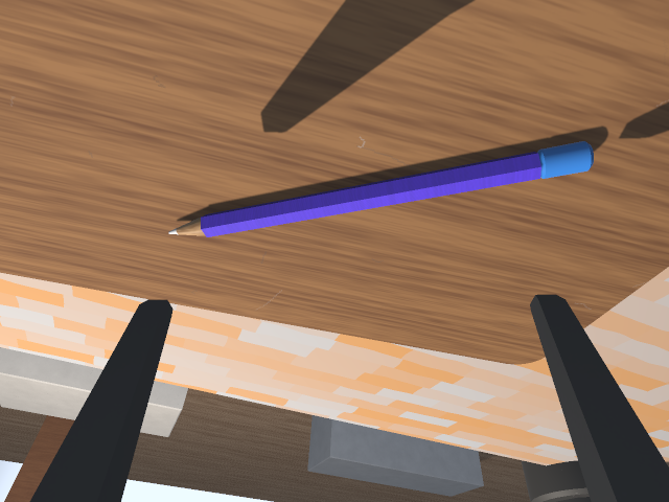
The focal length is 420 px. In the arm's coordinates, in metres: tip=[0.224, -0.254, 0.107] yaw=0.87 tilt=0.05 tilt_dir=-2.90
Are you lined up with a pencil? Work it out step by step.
Pencil: at (398, 190)
Going straight down, the gripper lands at: (352, 207)
Error right in the picture ≈ 0.013 m
Error up in the picture ≈ 0.006 m
Picture right, in the arm's axes = (cos(yaw), sin(yaw)) = (cos(0.87), sin(0.87)) = (0.645, 0.764)
Picture up, in the arm's axes = (-sin(yaw), cos(yaw)) = (-0.764, 0.645)
Move = error right × picture right + error up × picture up = 0.013 × (0.645, 0.764) + 0.006 × (-0.764, 0.645) = (0.004, 0.014) m
New position = tip + move = (0.224, -0.254) + (0.004, 0.014) = (0.228, -0.240) m
Distance to move = √(0.004² + 0.014²) = 0.015 m
Lined up (within 0.02 m)? 0.015 < 0.02, so yes
